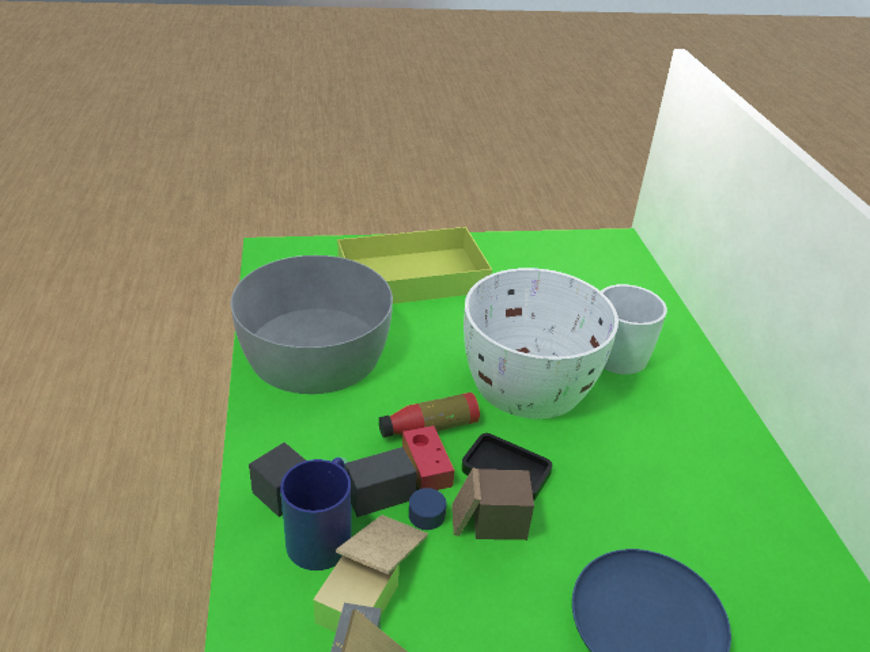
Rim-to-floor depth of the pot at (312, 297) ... 0.098 m
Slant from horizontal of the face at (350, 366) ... 81 degrees
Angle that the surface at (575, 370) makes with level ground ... 87 degrees
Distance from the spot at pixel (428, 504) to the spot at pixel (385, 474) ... 0.067 m
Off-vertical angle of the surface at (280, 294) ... 11 degrees
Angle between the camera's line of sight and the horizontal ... 37 degrees
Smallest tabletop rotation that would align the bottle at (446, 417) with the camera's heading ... 67 degrees
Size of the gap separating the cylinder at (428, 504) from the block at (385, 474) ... 0.006 m
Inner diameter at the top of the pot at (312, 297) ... 0.241 m
